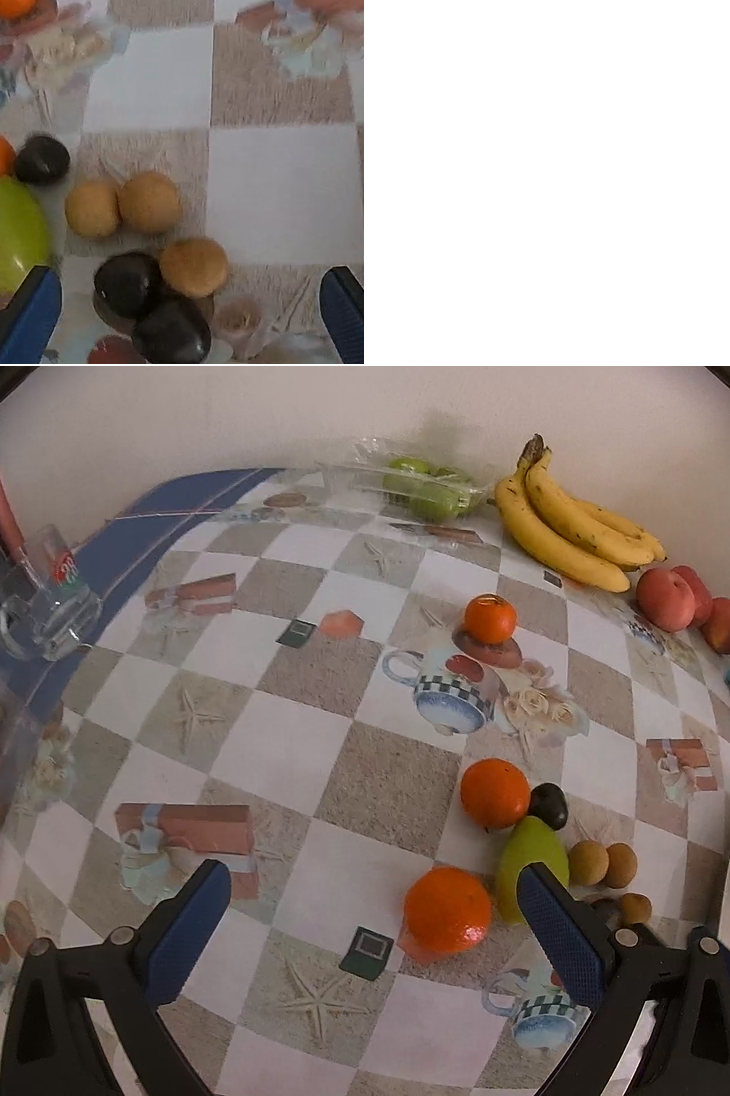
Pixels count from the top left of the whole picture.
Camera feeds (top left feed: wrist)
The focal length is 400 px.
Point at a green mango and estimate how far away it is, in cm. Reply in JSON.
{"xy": [7, 232], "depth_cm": 15.4}
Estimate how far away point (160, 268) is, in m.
0.152
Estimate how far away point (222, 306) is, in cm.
15.5
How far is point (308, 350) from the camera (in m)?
0.140
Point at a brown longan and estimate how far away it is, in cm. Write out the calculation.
Position in the image: (193, 266)
Endpoints: (162, 274), (228, 261)
Apparent span = √((228 - 162)² + (274 - 261)²) = 67 px
True span ≈ 2.6 cm
Depth = focal length · true span / apparent span = 400 · 2.6 / 67 = 15.5 cm
